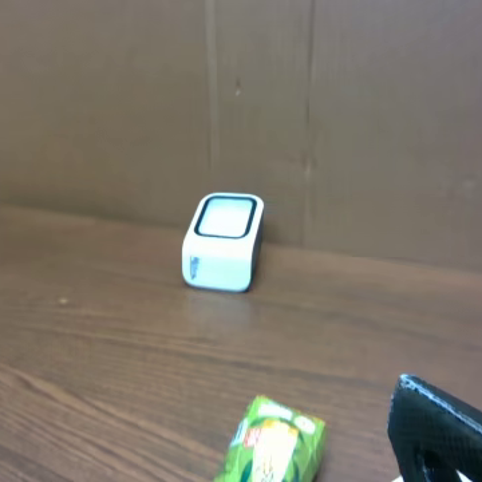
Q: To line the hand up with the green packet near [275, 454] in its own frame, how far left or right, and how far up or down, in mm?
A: right 63; down 171
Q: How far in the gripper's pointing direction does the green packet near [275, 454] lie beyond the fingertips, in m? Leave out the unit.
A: 0.125
